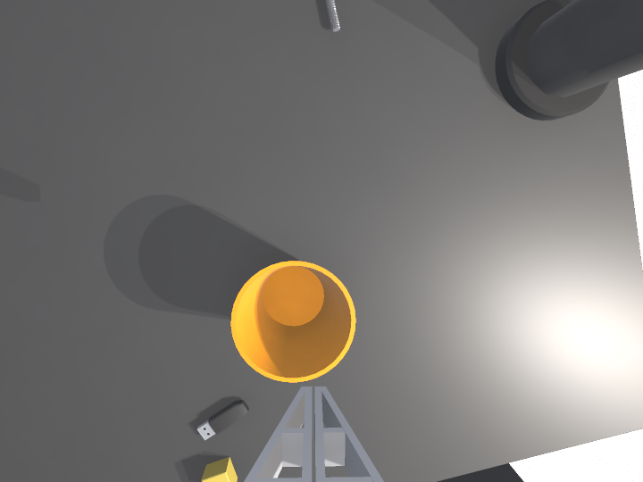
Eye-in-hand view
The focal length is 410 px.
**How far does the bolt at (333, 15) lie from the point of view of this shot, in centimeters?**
Estimated at 31.1 cm.

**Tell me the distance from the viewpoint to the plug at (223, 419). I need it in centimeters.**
33.6 cm.

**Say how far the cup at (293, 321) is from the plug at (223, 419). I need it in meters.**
About 0.098 m, straight-line.

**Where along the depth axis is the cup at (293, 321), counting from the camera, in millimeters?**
338 mm from the camera.

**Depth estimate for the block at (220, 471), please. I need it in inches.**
About 13.1 in from the camera.

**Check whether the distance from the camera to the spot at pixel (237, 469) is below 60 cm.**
yes

